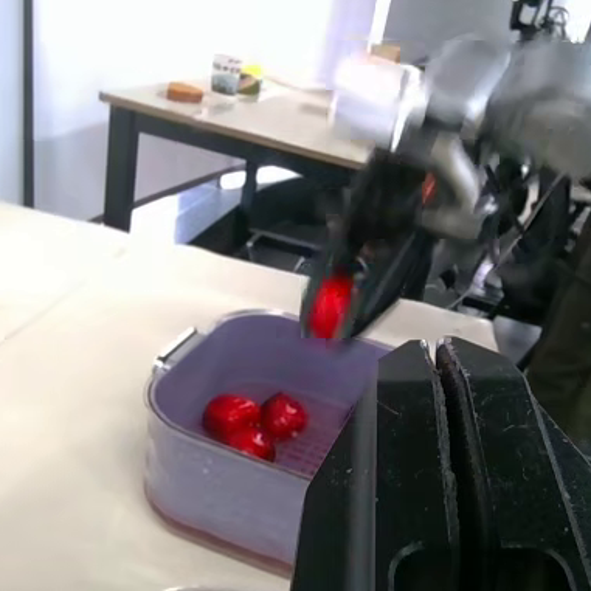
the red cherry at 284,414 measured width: 0.028 metres
